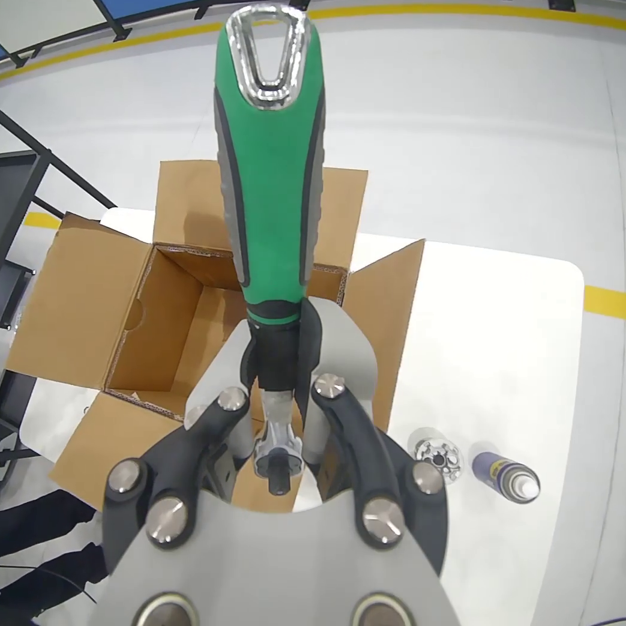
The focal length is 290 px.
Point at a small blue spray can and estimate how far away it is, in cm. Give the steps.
Position in the image: (503, 472)
Edge pixels: (495, 492), (516, 461)
Size in pixels = √((516 − 495)² + (492 − 461)²) = 37 px
Actual size ≈ 4.4 cm
Distance = focal length × actual size / size in pixels = 290 × 4.4 / 37 = 34.5 cm
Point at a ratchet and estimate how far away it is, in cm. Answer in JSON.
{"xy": [267, 172], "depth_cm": 8.2}
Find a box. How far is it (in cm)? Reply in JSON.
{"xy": [86, 304], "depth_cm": 39.7}
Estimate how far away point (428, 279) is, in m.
0.481
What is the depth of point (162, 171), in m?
0.425
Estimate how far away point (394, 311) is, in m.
0.265
